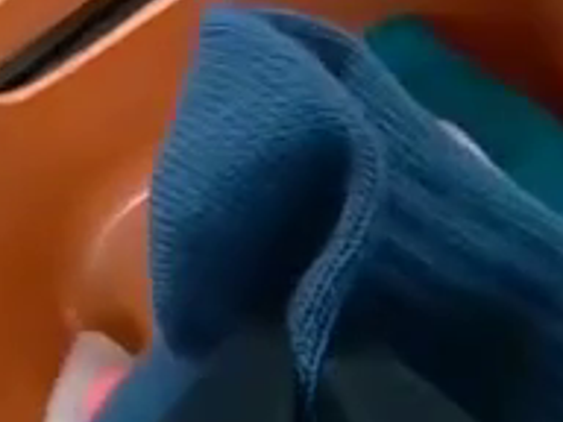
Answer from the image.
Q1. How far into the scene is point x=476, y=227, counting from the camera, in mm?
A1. 109

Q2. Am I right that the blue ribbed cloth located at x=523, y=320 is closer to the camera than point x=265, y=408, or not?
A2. Nope.

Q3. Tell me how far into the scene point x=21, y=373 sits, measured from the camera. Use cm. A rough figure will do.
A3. 21

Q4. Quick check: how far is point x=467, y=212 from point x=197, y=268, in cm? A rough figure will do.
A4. 3

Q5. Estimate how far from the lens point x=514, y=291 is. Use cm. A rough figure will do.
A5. 11

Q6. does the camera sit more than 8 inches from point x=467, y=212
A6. Nope.

